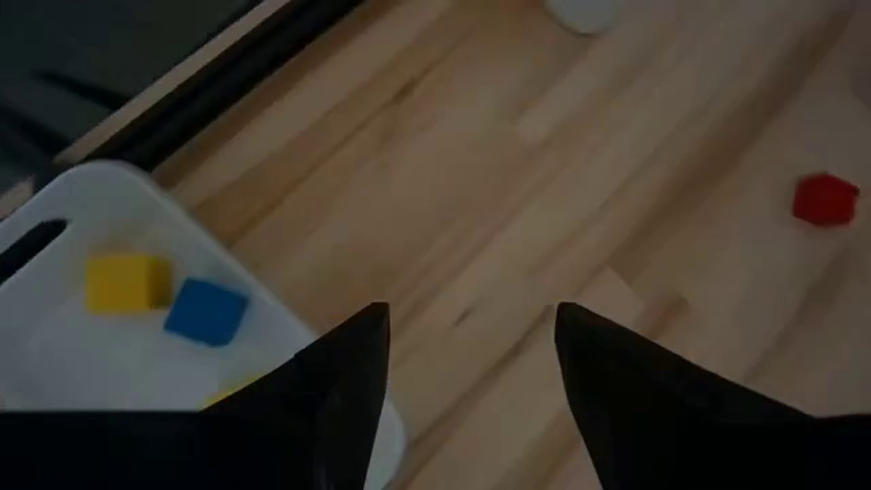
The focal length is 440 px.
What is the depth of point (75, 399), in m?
0.252
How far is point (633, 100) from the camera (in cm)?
33.2
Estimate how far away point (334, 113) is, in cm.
29.4
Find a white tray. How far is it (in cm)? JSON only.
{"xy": [83, 361], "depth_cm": 25.4}
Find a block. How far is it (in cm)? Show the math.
Position in the image: (207, 312)
Edge pixels: (174, 301), (238, 325)
Size in pixels = √((238 − 174)² + (325 − 301)²) = 68 px
Real size ≈ 3.7 cm
Depth = focal length × real size / size in pixels = 440 × 3.7 / 68 = 23.9 cm
